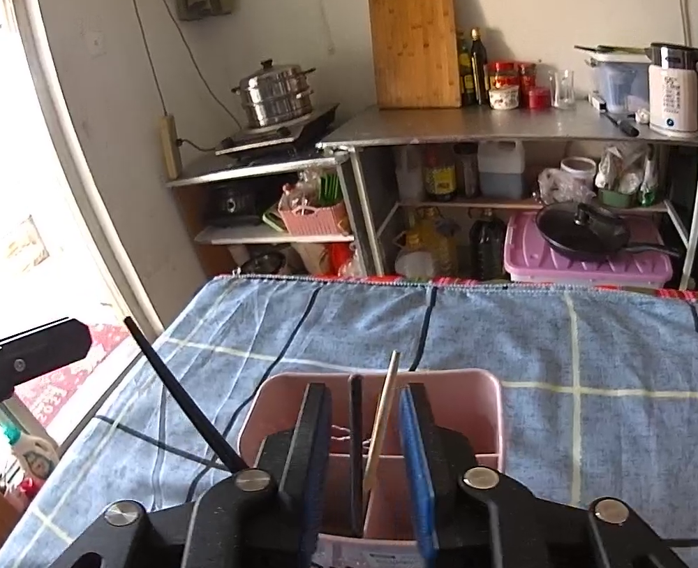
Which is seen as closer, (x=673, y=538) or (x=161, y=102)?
(x=673, y=538)

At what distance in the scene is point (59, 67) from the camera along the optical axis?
1007mm

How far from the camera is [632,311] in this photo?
416mm

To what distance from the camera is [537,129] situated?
1006 millimetres

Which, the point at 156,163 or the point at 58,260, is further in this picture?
the point at 58,260

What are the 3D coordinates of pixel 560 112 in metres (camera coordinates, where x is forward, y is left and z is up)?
(1.130, -0.642, 0.530)

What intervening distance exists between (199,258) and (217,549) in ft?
5.67

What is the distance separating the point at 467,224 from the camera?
5.257 feet

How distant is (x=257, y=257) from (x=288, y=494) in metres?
1.74

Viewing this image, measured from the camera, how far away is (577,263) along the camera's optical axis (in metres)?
1.13

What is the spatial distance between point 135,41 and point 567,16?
1491 millimetres

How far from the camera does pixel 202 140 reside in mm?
1601

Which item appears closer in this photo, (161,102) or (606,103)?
(606,103)

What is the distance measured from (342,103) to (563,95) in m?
0.83

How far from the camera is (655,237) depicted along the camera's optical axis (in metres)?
1.12

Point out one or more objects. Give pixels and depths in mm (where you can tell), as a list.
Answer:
- wooden chopstick (383, 421)
- cloth (610, 379): 358 mm
- kettle (676, 89): 740 mm

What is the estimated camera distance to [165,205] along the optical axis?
4.878 ft

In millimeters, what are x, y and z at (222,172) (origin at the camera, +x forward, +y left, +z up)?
(1359, 423, 369)
